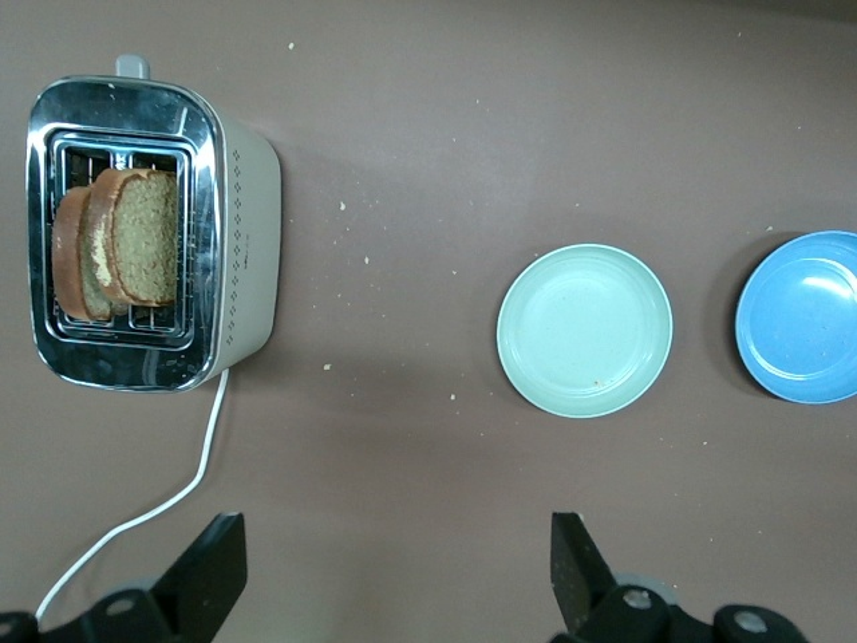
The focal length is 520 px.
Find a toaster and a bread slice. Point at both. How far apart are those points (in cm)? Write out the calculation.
Toaster: at (121, 121), depth ≈ 39.2 cm
Bread slice: at (135, 201), depth ≈ 38.3 cm
Difference across the image ≈ 6.5 cm
Depth difference = 39.2 - 38.3 = 0.9 cm
Straight-line distance = sqrt(difference across the image^2 + depth difference^2) = sqrt(6.5^2 + 0.9^2) = 6.6 cm
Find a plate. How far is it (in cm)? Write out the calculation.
Pixel: (584, 324)
Edges: (497, 330), (671, 330)
Size in pixels = 671 - 497 = 174 px
True size ≈ 19.7 cm
Depth = focal length * true size / size in pixels = 520 * 19.7 / 174 = 58.9 cm
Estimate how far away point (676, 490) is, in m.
0.637
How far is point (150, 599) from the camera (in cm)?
10.7
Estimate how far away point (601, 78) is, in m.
0.563
